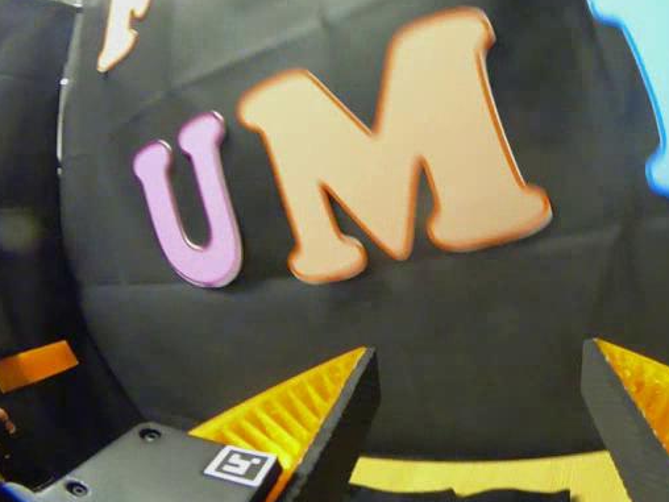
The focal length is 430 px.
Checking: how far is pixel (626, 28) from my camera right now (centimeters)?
33.6 cm, roughly.

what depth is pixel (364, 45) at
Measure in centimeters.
It's roughly 49.6 cm from the lens.

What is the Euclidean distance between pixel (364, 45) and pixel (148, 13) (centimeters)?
About 58.2 cm apart.

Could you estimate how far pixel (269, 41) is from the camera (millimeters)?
Around 572 mm.

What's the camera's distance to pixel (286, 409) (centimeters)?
It's 11.2 cm away.

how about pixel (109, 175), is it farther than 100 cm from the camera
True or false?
False.

